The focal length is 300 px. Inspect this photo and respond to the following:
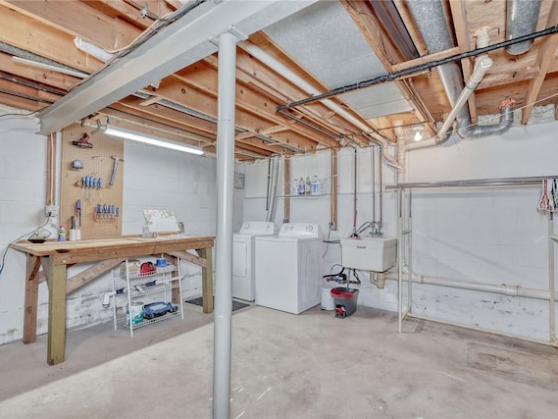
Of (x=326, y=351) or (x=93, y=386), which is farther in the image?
(x=326, y=351)

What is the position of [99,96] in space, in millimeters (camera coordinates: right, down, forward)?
(-1332, -836, 2219)

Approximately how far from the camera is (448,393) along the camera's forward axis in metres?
2.21

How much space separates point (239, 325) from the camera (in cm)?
348

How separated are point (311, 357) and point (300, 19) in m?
2.63

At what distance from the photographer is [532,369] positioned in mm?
2560

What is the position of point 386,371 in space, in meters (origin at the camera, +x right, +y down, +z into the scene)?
(0.89, 1.34, 2.49)

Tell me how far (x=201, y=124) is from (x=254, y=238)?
5.91 feet

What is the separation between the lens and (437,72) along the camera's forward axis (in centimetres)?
216

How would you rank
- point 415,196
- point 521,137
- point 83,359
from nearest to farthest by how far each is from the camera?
point 83,359 → point 521,137 → point 415,196

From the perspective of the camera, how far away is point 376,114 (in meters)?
3.03

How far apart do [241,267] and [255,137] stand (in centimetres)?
188

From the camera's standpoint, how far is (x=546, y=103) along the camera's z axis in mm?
3123

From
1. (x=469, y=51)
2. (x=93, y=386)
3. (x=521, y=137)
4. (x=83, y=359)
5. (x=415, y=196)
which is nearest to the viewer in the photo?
(x=469, y=51)

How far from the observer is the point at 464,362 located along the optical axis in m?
2.66

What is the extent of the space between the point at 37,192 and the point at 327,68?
10.2 feet

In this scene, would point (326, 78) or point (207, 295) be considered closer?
point (326, 78)

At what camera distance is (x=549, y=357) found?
9.06 ft

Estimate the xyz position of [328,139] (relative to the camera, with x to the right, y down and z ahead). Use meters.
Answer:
(0.68, -0.96, 4.17)

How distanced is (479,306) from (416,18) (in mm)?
3228

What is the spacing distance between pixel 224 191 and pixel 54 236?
2774 mm

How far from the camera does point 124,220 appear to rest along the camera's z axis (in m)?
3.83
